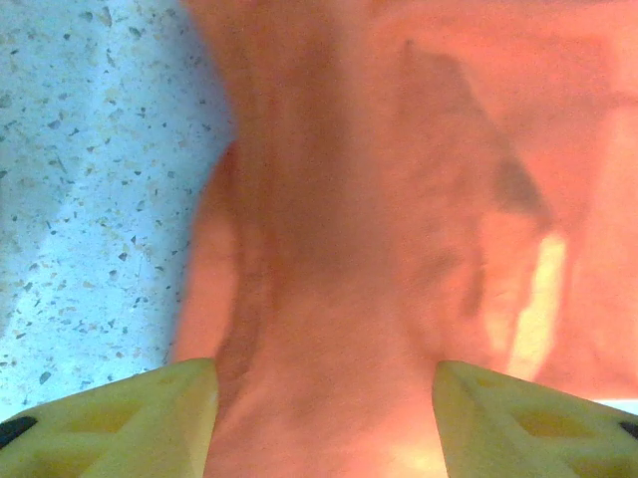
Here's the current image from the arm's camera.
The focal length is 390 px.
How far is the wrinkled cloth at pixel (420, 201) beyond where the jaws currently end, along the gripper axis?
about 10.3 cm
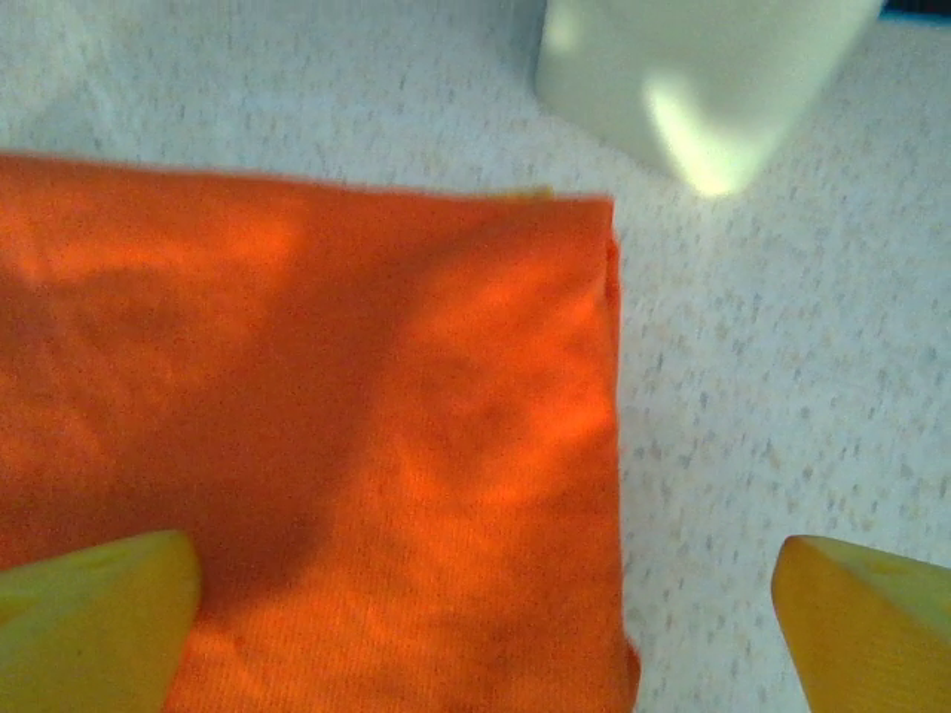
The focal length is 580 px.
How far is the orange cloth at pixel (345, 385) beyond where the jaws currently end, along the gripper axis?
about 4.2 cm
